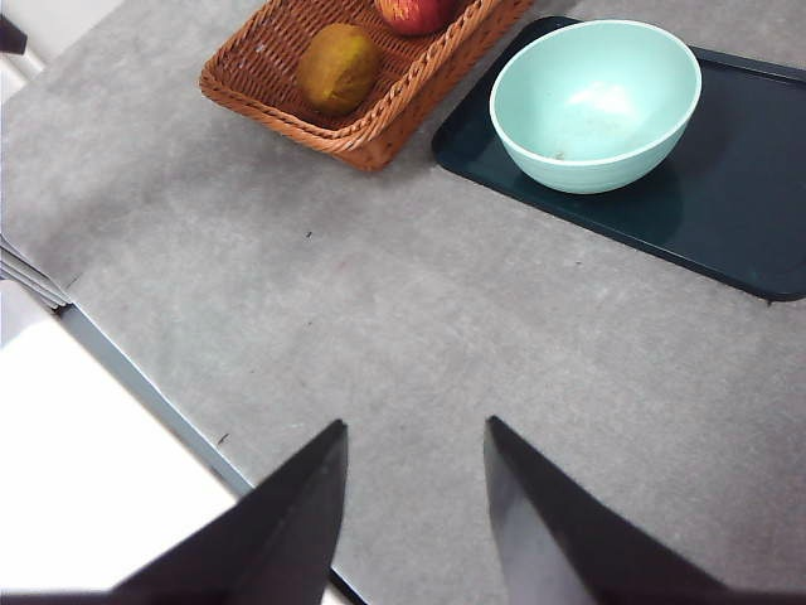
- fingertip centering move for the fuzzy brown-green kiwi (centimetres; positive means right and up): (-5.5, +8.3)
- end effector line-up move for the bowl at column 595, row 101 (centimetres; positive means right and up): (+12.6, +5.8)
- the bowl z distance from camera (centimetres): 39.5
